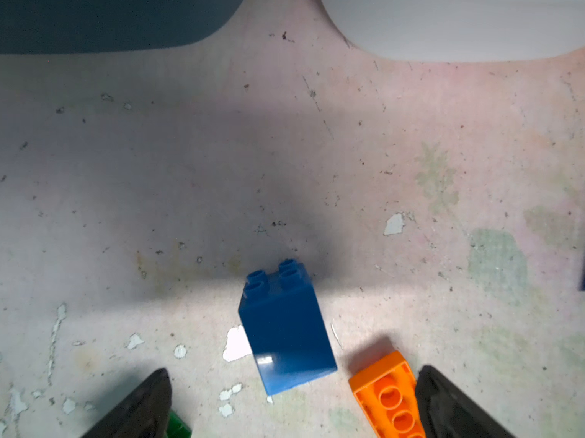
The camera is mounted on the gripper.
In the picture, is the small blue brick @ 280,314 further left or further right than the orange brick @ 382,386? left
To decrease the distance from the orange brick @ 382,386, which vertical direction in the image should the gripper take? down
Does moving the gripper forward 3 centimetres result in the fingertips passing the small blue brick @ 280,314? yes
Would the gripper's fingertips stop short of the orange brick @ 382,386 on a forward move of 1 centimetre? yes
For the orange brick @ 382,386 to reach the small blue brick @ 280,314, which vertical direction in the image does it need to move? up
